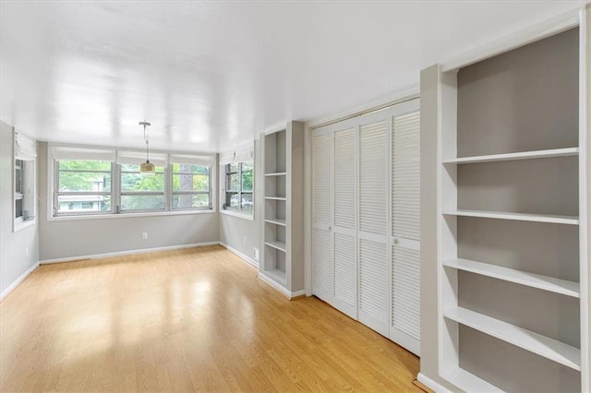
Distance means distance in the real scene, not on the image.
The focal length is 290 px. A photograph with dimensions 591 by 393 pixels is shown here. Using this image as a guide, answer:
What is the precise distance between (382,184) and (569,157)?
53.4 inches

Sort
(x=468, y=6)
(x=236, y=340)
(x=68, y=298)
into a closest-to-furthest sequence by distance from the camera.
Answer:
(x=468, y=6) < (x=236, y=340) < (x=68, y=298)

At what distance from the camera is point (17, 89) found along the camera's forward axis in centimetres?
241

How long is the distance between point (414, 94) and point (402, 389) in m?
2.26

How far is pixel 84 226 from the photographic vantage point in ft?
17.7

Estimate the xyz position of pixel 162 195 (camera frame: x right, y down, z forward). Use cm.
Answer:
(-292, -3, 628)

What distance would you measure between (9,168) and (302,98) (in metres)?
4.12

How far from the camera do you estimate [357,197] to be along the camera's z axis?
3.00m

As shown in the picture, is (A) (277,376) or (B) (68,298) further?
(B) (68,298)

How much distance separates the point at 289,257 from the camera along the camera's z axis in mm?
3688

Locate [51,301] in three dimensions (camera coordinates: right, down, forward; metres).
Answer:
(-3.02, 1.30, 3.53)

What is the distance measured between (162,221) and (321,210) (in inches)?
163

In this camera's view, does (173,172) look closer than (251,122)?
No

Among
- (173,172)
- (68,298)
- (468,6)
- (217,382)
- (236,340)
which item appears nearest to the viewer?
(468,6)

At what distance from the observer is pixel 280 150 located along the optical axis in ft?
14.4

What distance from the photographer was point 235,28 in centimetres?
149

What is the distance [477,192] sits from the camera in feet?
6.30

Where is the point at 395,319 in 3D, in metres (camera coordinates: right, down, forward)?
(0.91, 1.12, 2.60)

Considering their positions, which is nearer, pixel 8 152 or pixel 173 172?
pixel 8 152

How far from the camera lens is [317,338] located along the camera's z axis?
271 centimetres

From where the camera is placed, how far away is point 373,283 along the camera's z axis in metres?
2.85

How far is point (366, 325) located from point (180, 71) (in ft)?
9.35

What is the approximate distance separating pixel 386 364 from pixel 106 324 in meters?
2.78
